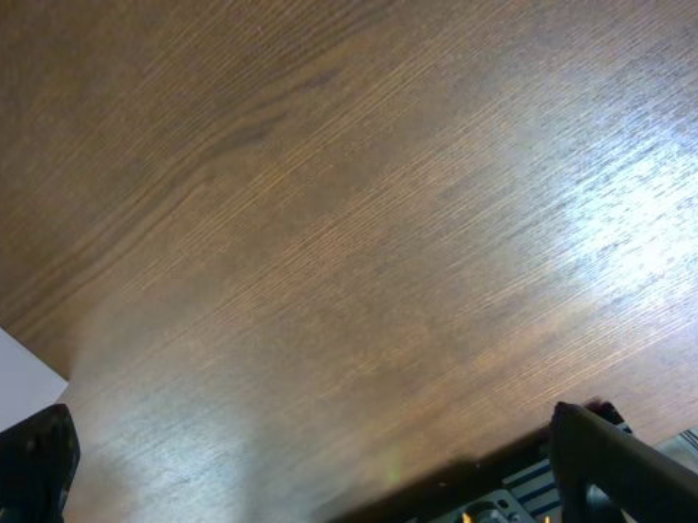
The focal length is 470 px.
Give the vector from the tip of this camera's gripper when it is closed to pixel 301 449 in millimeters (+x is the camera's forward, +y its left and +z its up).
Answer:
(301, 31, -124)

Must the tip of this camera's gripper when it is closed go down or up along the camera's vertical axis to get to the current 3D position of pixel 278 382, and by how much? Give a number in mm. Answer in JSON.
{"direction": "down", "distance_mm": 60}

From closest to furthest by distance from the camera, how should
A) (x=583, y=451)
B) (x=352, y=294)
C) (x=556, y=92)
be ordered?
(x=583, y=451)
(x=556, y=92)
(x=352, y=294)

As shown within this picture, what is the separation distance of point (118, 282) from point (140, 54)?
6.15 inches

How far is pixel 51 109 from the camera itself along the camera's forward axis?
0.275 metres

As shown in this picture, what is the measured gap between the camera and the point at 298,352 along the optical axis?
13.96 inches

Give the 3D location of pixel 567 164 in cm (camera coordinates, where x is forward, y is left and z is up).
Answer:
(30.4, -13.4, 6.0)

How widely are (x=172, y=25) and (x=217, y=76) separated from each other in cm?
3.7

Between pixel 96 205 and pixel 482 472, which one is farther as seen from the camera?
pixel 482 472

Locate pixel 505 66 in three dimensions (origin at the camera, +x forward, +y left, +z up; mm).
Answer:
(278, -89, 112)

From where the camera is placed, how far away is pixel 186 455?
0.396m

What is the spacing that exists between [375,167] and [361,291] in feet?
0.288

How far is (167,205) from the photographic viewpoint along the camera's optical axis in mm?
303

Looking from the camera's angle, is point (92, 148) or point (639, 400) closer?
point (92, 148)

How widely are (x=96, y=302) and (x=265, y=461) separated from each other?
0.637 ft

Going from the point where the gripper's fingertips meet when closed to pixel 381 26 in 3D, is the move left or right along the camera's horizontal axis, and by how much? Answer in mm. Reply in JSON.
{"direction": "right", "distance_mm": 27}

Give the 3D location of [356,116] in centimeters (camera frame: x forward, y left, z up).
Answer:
(28.6, -0.4, 8.7)

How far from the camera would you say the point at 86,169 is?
29.1 cm

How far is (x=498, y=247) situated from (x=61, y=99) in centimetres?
29.4

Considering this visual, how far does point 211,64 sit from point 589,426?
26.4cm

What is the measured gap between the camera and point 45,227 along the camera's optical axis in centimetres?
30.6

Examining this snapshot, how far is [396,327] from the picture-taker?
0.348 m

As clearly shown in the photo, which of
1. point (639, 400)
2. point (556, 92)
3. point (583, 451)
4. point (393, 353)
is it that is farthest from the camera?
point (639, 400)

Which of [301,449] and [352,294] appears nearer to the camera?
[352,294]

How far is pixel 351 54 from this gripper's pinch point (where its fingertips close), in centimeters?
23.5

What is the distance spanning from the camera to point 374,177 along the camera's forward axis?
0.991ft

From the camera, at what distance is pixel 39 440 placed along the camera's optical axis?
0.077m
